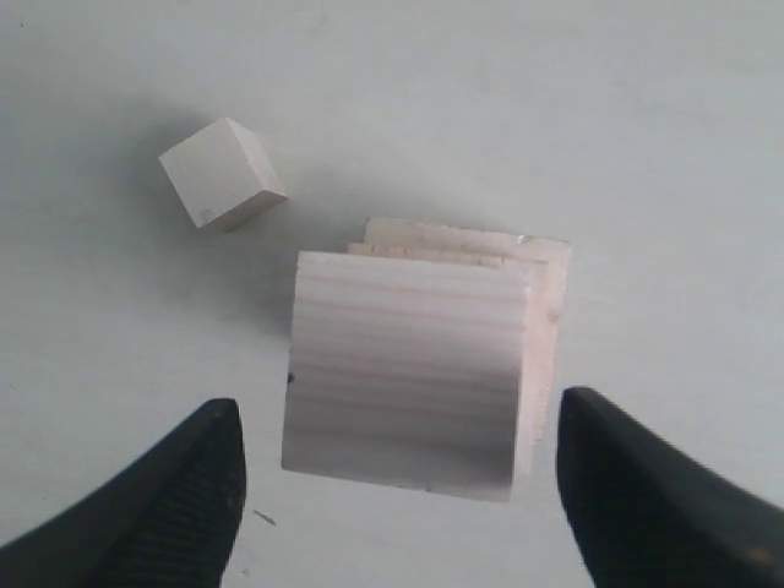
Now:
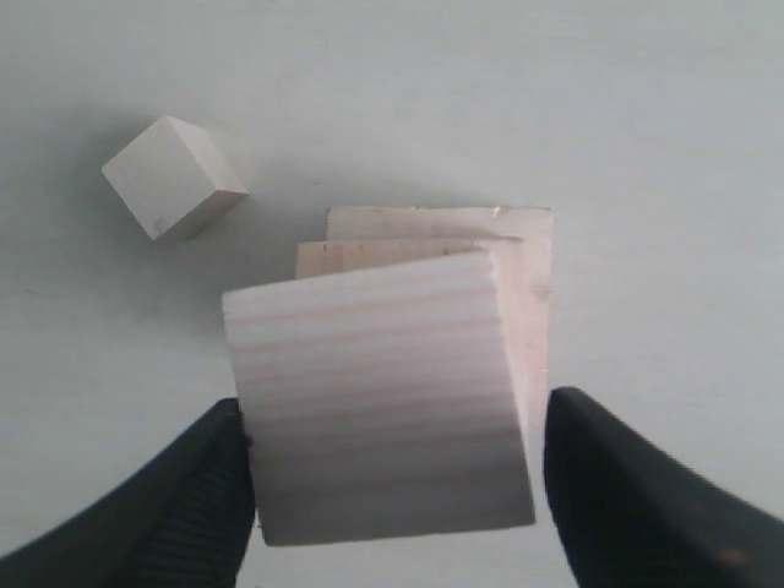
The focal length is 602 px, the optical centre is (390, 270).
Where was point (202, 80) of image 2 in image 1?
[259, 88]
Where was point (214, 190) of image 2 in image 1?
[261, 189]
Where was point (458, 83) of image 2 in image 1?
[494, 120]
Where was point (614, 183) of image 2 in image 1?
[628, 227]
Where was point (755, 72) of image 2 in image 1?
[767, 142]
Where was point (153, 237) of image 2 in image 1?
[199, 225]
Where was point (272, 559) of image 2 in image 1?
[266, 544]
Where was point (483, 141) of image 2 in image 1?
[511, 174]
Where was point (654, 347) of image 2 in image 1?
[649, 383]
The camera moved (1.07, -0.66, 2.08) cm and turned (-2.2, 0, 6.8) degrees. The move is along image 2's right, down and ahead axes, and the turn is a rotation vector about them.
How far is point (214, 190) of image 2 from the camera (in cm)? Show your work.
Same point in image 1: (261, 189)
Lens distortion: small
Without the rotation = (261, 189) rotated by (2.2, 0, -6.8) degrees = (250, 181)
Disparity in x = 250 - 214 = 36 px
Pixels from centre = 250 - 390 = -140 px
Depth = (focal length * move right - pixels from centre * move ahead) / disparity = (602 * 1.07 - (-140) * 2.08) / 36 = (644.14 - (-291.2)) / 36 = 935.34 / 36 = 26.0 cm
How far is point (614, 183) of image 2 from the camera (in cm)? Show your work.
Same point in image 1: (628, 227)
Lens distortion: small
Without the rotation = (628, 227) rotated by (2.2, 0, -6.8) degrees = (621, 176)
Disparity in x = 621 - 614 = 7 px, too small to triangulate
Depth by eye: about 27.9 cm
